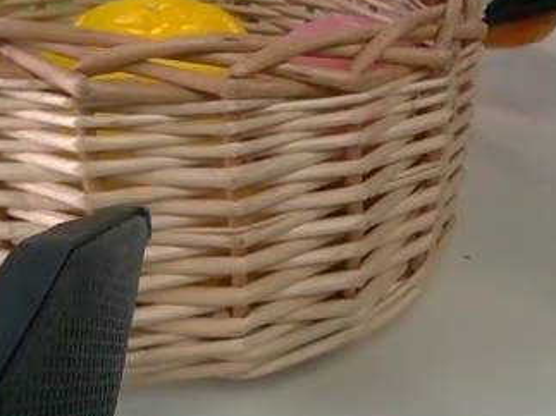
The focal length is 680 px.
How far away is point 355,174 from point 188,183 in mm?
42

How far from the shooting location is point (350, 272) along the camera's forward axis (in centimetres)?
18.7

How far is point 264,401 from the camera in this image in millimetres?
209

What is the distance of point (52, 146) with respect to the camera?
6.12 inches

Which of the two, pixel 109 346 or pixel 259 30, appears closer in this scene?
pixel 109 346

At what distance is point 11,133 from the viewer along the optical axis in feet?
0.527

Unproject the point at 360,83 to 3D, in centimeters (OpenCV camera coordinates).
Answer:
(1.9, -2.9, 15.7)

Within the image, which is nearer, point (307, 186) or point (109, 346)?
point (109, 346)

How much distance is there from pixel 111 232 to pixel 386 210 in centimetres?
10.9

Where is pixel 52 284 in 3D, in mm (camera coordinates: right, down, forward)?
(-23, 8, 71)

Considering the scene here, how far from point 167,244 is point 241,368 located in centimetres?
4.5

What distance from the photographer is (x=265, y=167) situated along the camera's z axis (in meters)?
0.159

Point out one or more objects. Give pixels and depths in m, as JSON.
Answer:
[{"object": "basket", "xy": [198, 200], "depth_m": 0.161}]

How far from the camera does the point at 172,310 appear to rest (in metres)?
0.176

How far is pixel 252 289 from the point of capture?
17.5cm

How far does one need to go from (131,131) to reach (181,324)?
55 mm

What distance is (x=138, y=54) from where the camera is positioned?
5.73 inches

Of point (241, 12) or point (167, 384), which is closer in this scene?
point (167, 384)
